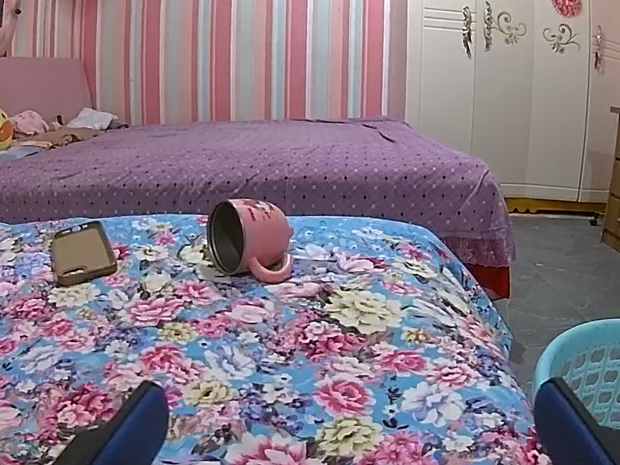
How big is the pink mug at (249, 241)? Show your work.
True size ≈ 7.1 cm
Edges: (249, 199), (249, 271)
Size in the image = 271 − 199 = 72 px
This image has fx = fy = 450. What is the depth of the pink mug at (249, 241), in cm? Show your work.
Distance from the camera = focal length × true size ÷ size in the image = 450 × 7.1 ÷ 72 = 44.4 cm
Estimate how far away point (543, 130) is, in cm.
246.9
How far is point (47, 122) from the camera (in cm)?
214.7
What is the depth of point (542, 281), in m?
1.675
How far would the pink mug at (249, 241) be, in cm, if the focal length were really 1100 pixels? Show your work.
Distance from the camera = focal length × true size ÷ size in the image = 1100 × 7.1 ÷ 72 = 108.5 cm
